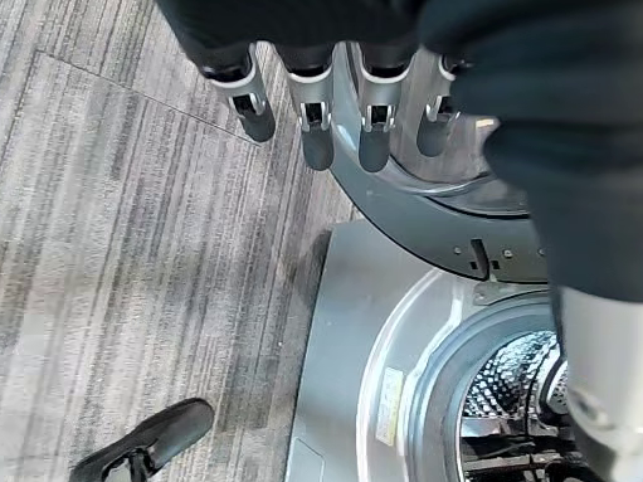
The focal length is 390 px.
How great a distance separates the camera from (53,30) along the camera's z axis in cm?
54.6

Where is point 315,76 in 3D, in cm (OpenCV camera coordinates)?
(-0.2, -5.3, 13.0)

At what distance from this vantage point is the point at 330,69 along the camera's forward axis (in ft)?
0.430

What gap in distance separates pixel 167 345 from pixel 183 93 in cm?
37.3

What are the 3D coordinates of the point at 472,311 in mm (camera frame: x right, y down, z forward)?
(165, 77, 411)

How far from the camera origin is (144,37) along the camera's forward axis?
59.2 cm

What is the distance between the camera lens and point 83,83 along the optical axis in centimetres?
55.7

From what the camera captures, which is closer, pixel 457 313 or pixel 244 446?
pixel 457 313

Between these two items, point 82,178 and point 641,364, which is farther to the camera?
point 82,178

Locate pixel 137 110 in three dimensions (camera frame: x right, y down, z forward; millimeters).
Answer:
(-256, -183, 585)

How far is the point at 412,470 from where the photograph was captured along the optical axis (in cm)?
41.6

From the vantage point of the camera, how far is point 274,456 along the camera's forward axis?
65.4cm

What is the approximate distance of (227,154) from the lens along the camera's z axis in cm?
64.2

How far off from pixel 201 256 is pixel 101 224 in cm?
13.5

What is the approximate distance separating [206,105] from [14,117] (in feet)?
0.777

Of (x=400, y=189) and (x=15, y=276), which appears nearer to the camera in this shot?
(x=400, y=189)

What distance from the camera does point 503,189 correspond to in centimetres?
31.5

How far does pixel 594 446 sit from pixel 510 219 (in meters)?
0.277

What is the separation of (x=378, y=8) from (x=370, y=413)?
480mm

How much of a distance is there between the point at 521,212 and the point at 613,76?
303 mm

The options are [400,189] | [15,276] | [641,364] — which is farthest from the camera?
[15,276]

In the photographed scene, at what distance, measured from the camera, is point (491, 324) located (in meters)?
0.394

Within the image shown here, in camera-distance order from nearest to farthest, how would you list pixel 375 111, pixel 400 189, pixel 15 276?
pixel 375 111, pixel 400 189, pixel 15 276
